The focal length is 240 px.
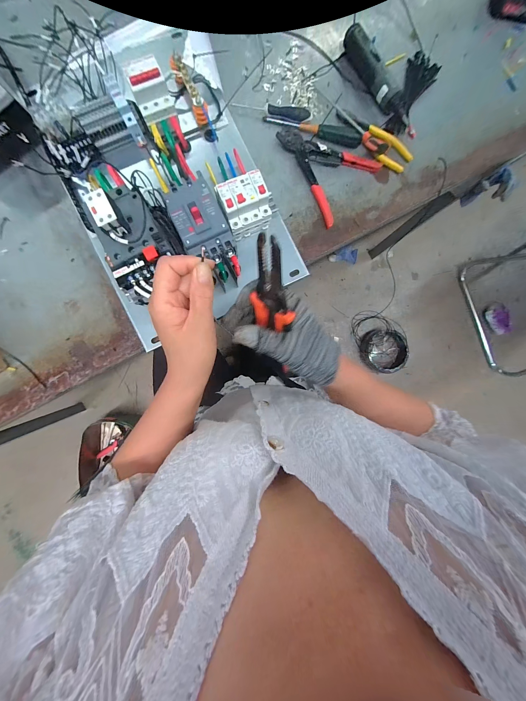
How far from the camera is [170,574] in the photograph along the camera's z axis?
0.146 metres

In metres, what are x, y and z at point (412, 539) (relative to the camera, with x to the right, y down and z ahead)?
(0.092, 0.116, 0.147)

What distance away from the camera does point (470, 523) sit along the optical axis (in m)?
0.152

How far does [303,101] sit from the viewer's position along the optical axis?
1.520 feet

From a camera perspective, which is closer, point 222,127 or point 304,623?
point 304,623

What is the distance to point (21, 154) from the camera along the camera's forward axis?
42.5 centimetres

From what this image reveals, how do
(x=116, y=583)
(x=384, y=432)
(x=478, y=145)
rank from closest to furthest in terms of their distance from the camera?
(x=116, y=583), (x=384, y=432), (x=478, y=145)

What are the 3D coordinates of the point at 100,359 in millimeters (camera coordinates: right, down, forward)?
(-298, 16, 437)

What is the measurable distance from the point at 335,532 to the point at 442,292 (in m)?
1.535

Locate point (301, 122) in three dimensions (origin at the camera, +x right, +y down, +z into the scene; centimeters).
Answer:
(7.3, -43.5, 45.6)

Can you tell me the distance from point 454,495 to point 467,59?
830 mm

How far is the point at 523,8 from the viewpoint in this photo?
48.3cm

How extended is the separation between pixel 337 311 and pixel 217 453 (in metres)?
1.076

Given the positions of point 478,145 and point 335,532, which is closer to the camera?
point 335,532

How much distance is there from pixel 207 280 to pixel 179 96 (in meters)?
0.474

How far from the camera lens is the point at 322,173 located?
457mm

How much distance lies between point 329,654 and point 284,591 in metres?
0.032

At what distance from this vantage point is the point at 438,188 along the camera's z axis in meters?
0.473

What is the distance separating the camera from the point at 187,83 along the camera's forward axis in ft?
1.344

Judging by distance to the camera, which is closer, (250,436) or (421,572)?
(421,572)

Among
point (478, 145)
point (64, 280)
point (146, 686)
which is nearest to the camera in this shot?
point (146, 686)

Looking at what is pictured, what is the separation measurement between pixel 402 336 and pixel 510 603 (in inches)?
45.35

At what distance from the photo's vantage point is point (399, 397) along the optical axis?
12.21 inches
